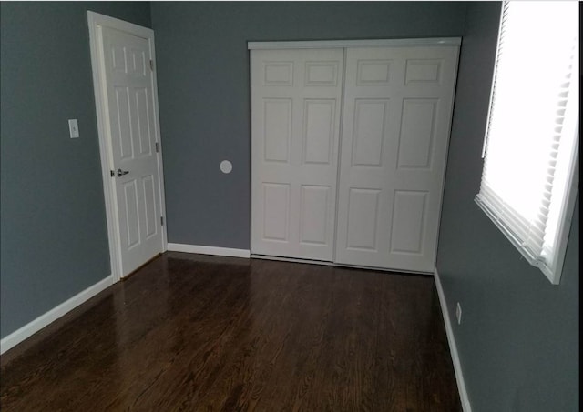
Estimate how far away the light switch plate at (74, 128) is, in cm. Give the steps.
Endpoints: (72, 118), (75, 138)
True size ≈ 14.2 cm
Apparent size = √((75 − 72)² + (138 − 118)²) = 20 px
Focal length ≈ 380 px
Distance = focal length × true size ÷ apparent size = 380 × 14.2 ÷ 20 = 269.8 cm
